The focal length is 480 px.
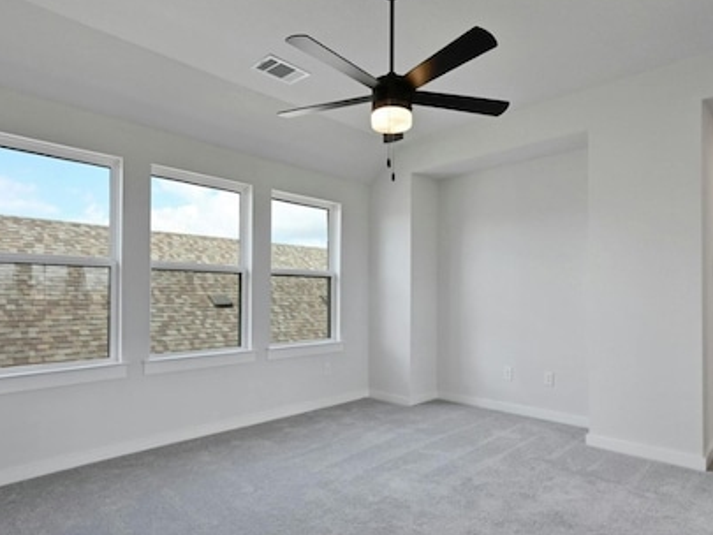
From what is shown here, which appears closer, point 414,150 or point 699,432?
point 699,432

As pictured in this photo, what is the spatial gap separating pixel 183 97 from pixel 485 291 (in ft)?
10.6

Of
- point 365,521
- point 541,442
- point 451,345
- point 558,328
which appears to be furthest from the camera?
point 451,345

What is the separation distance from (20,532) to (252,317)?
230cm

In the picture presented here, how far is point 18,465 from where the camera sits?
3.04 metres

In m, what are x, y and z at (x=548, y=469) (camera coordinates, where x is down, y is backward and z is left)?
(1.35, -3.10, -1.28)

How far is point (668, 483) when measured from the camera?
9.25 ft

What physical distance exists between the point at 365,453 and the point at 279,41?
2.83 m

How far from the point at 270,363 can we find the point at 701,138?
3.78 m

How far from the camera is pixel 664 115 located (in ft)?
10.8

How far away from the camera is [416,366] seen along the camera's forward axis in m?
5.03

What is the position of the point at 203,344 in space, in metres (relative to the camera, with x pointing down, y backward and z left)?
(0.66, -4.10, 1.28)

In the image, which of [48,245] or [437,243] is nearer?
[48,245]

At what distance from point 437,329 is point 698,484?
283cm

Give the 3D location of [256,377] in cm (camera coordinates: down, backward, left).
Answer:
(101, -436, 90)

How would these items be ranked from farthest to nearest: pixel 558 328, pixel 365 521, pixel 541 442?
pixel 558 328 → pixel 541 442 → pixel 365 521

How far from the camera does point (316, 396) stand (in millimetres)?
4826

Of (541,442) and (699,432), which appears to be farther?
(541,442)

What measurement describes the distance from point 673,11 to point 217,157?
334 cm

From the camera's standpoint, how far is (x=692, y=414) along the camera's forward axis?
3.06 metres

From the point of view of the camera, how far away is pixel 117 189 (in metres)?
3.65

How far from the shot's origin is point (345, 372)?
16.8 ft

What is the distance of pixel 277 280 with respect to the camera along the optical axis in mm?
4678
